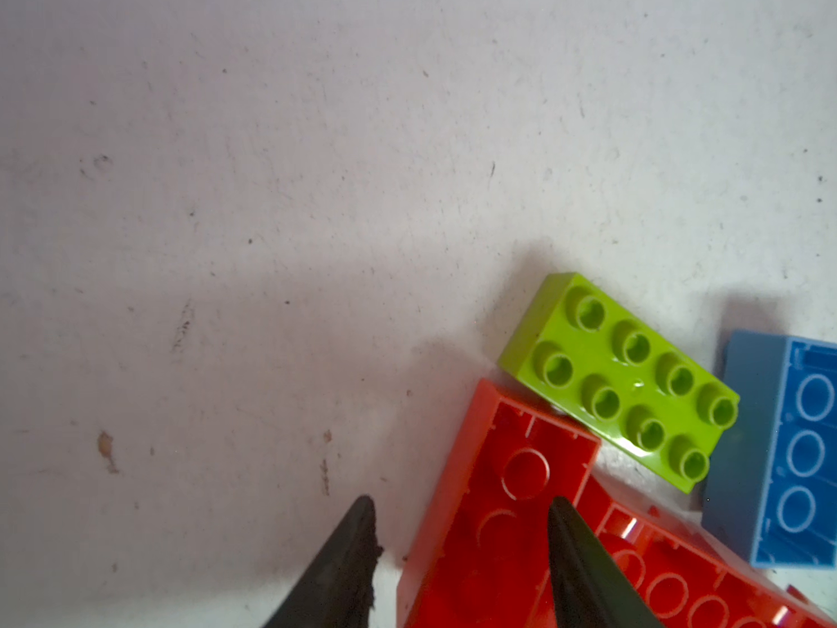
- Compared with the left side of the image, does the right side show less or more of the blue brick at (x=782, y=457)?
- More
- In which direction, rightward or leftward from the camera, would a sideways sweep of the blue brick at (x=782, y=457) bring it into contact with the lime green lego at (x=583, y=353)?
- Leftward
